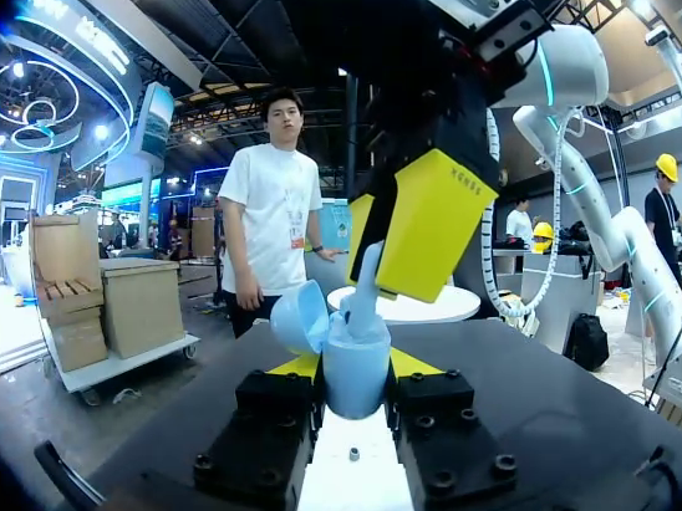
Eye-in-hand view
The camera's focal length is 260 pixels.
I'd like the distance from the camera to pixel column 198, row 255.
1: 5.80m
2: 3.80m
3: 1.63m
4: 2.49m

1

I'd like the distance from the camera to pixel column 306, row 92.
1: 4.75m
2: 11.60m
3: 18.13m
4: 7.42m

1

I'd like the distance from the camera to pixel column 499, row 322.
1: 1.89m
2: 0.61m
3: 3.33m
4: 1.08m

2

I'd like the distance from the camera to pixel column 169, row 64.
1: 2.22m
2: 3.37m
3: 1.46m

1

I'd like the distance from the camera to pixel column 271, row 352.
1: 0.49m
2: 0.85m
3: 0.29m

1

